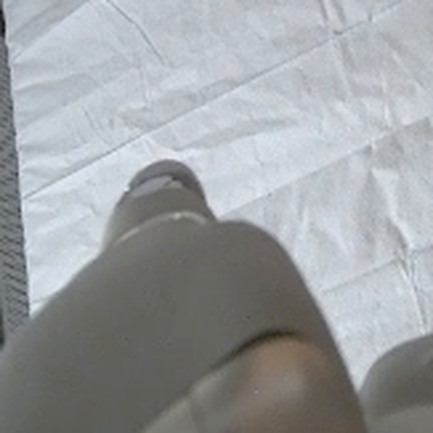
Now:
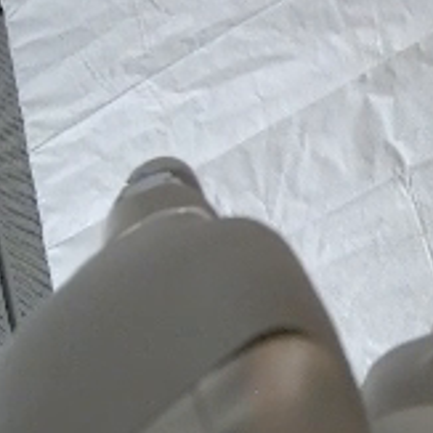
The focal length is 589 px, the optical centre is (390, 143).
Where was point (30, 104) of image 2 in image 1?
[26, 150]
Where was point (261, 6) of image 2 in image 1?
[267, 67]
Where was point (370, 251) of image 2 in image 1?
[365, 338]
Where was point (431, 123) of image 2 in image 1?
out of view
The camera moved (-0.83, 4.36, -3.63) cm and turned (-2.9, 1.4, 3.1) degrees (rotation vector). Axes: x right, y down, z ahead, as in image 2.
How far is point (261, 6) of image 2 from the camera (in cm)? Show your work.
Same point in image 1: (267, 67)
Lens distortion: small, but non-square pixels can throw off triangulation
Depth by eye ≈ 69.3 cm
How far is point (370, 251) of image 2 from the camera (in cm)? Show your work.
Same point in image 1: (365, 338)
Lens distortion: small, but non-square pixels can throw off triangulation
Depth by eye ≈ 62.2 cm
